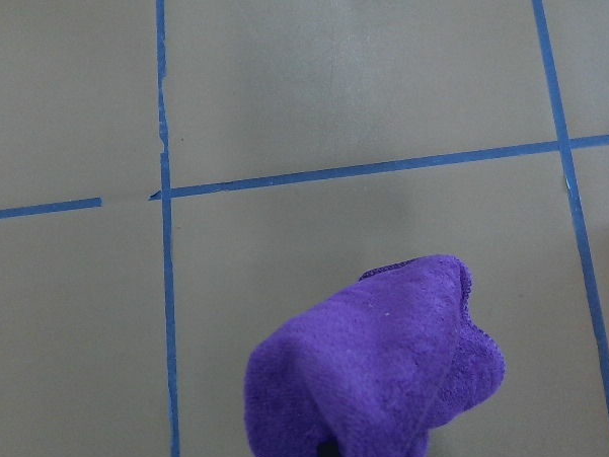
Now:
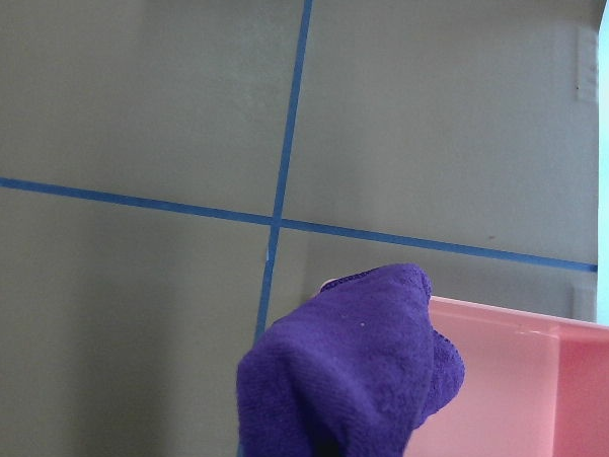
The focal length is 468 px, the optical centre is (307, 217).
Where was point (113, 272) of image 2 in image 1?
[406, 242]
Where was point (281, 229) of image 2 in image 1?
[573, 151]
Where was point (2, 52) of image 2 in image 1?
[231, 59]
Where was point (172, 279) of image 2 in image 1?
[470, 235]
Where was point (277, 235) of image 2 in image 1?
[570, 159]
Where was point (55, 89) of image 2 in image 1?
[290, 78]
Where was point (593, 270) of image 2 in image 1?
out of view
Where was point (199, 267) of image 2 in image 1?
[494, 215]
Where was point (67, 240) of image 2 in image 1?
[350, 222]
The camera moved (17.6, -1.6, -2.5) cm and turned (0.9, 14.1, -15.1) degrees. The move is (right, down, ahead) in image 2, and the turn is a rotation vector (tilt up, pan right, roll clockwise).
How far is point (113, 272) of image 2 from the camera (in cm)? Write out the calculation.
In image 1: (406, 242)
Lens distortion: small
Without the rotation = (406, 242) rotated by (-0.9, -14.1, 15.1) degrees = (280, 258)
Disparity in x = 280 - 113 = 167 px
Pixels from centre = 280 - 307 = -27 px
Depth = (focal length * move right - pixels from centre * move ahead) / disparity = (468 * 17.6 - (-27) * (-2.5)) / 167 = (8236.8 - 67.5) / 167 = 8169.3 / 167 = 48.9 cm
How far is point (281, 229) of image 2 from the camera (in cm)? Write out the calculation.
In image 1: (573, 151)
Lens distortion: small
Without the rotation = (573, 151) rotated by (-0.9, -14.1, 15.1) degrees = (444, 215)
Disparity in x = 444 - 281 = 163 px
Pixels from centre = 444 - 307 = 137 px
Depth = (focal length * move right - pixels from centre * move ahead) / disparity = (468 * 17.6 - 137 * (-2.5)) / 163 = (8236.8 - (-342.5)) / 163 = 8579.3 / 163 = 52.6 cm
